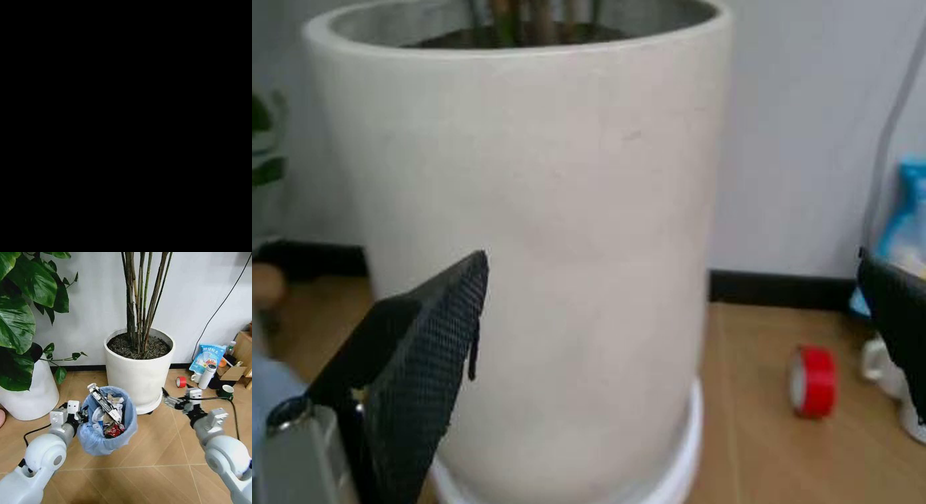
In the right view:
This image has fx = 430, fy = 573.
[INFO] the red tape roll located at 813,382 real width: 0.078 m
